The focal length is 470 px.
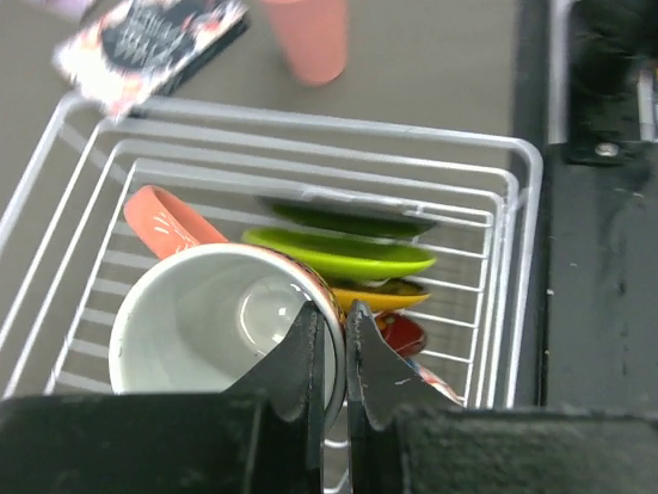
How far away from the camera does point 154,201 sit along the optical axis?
0.154 meters

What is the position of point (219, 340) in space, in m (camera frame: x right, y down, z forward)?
(-0.038, 0.032, 0.161)

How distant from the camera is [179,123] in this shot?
1.753 feet

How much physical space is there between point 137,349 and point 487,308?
12.79 inches

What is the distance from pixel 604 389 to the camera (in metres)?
0.365

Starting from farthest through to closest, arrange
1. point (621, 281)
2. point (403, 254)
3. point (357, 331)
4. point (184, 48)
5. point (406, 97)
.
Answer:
point (184, 48) → point (406, 97) → point (621, 281) → point (403, 254) → point (357, 331)

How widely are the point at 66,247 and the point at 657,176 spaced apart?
58.8 cm

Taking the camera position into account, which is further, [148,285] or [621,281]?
[621,281]

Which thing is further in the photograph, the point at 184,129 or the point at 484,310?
the point at 184,129

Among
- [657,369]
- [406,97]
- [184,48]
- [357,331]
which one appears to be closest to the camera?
[357,331]

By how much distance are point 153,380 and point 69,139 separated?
503 millimetres

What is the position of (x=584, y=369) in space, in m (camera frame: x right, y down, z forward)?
(0.208, 0.100, 0.373)

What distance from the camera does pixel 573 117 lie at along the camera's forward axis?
0.452 meters

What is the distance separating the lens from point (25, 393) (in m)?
0.439

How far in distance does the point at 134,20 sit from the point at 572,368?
604 mm

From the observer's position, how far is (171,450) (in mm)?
32

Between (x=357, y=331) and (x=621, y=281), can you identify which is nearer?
(x=357, y=331)

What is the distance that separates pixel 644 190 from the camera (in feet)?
1.370

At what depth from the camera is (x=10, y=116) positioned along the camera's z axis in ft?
1.896

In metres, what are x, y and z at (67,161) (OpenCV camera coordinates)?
(-0.301, -0.098, 0.537)

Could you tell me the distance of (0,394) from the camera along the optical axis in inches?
17.45

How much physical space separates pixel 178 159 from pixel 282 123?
0.396ft

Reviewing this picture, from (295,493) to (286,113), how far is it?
49.1 centimetres
